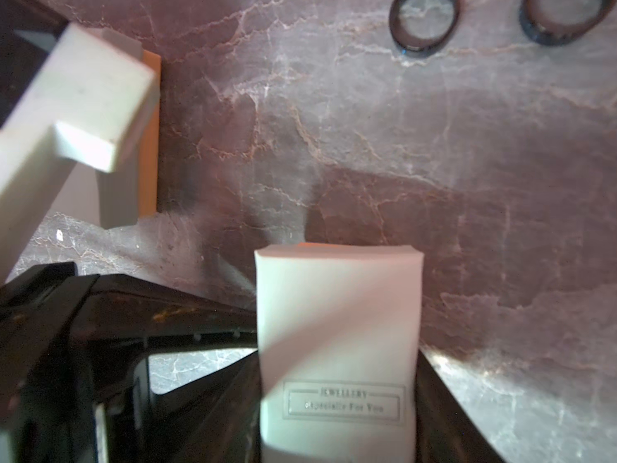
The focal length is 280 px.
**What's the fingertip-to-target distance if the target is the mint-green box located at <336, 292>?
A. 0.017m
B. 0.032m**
B. 0.032m

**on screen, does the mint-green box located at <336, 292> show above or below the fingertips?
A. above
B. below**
A. above

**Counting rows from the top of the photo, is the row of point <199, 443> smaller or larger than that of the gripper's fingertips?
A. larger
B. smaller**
A. larger

